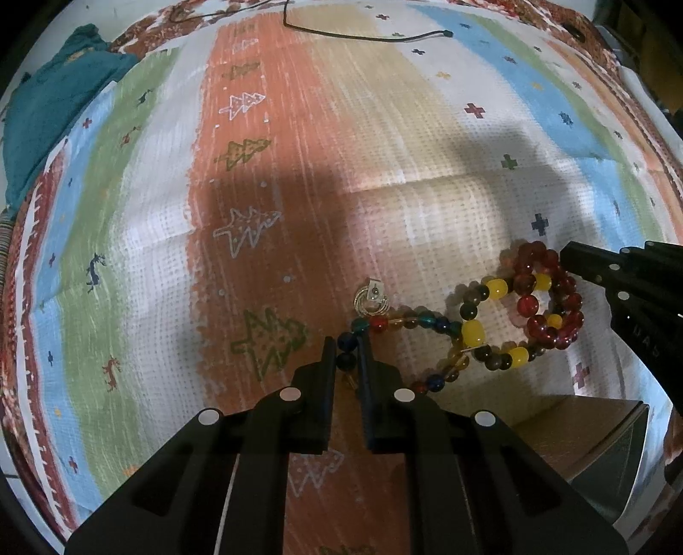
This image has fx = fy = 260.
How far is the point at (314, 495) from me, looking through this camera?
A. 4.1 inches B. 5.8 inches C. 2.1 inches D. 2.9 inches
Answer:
A. 4.1 inches
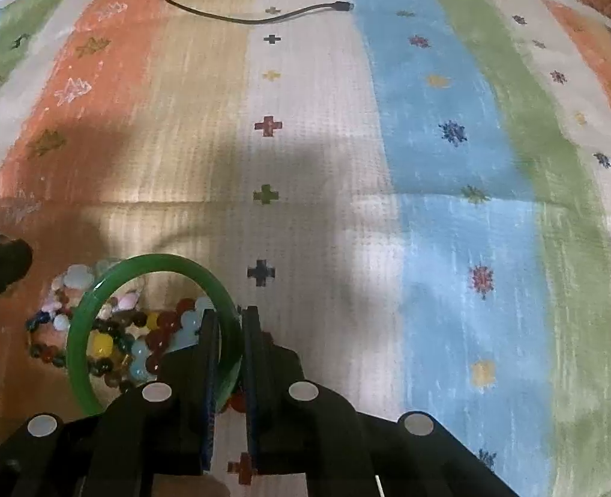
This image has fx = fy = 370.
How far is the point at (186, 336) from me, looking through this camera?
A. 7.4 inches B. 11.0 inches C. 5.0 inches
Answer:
A. 7.4 inches
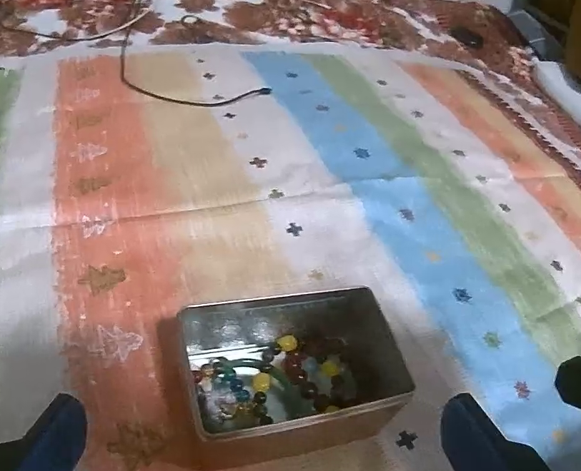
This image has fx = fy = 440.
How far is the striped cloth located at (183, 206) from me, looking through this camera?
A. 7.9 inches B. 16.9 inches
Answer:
B. 16.9 inches
